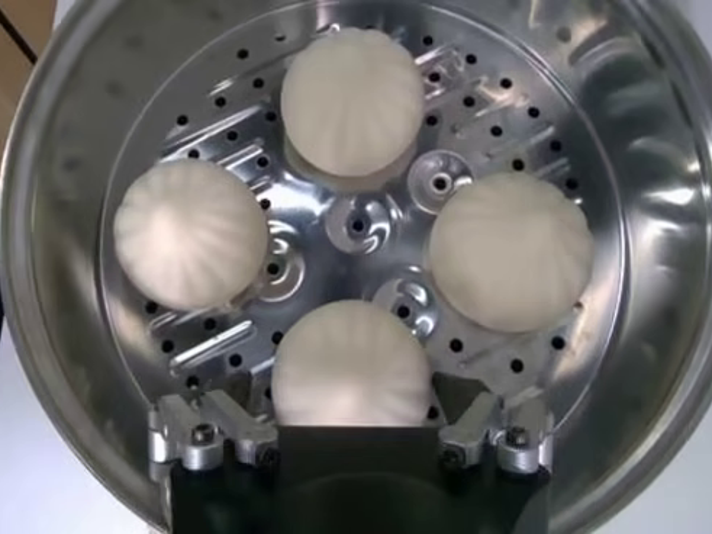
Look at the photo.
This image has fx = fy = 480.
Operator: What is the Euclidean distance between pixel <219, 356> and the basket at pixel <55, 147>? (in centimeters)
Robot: 12.4cm.
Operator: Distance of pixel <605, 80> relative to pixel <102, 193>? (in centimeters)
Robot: 25.5cm.
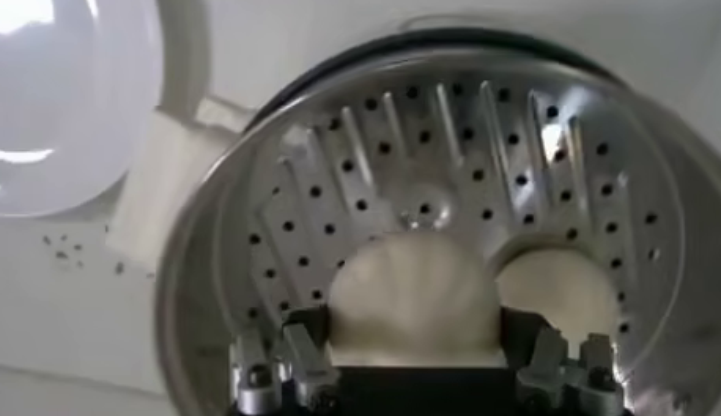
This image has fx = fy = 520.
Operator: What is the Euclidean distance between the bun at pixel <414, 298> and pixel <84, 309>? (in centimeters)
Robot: 42.8cm.
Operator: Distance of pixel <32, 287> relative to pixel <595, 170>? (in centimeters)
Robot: 51.8cm.
